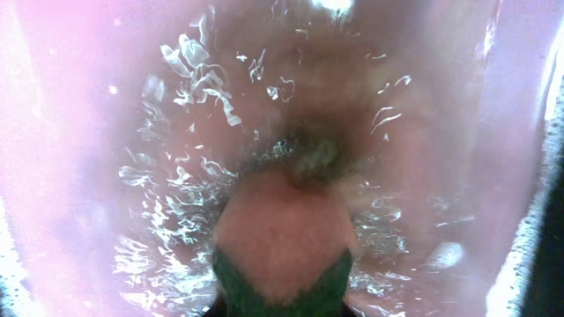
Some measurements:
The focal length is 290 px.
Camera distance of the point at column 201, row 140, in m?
about 0.080 meters
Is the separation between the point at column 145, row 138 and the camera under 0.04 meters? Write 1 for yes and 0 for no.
0
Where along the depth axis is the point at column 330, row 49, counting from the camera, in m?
about 0.071 meters
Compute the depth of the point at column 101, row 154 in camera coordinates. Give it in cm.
about 8.2 centimeters
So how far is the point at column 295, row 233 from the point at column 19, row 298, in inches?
about 4.2 inches
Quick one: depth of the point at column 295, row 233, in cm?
about 6.7 centimeters
